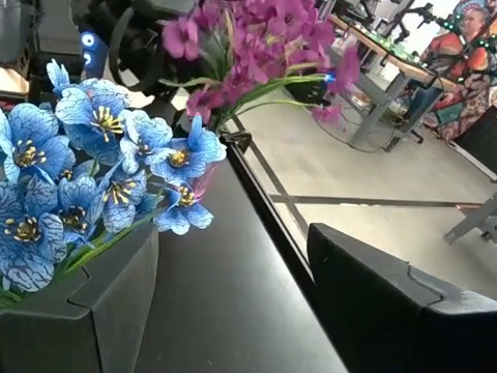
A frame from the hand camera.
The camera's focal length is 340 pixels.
**How much left-right adjustment before the fingers are lined up with the magenta blossom at 180,30, in centimetres? Roughly is fine. Leave out the unit. Count left as positive.**
4

**From the end effector's own viewpoint, up or down to point at the magenta blossom at 180,30?**
up

**How far in front of the end effector tip, along its axis, is the magenta blossom at 180,30, in centimetres? Roughly is fine. Leave out the unit.**
26

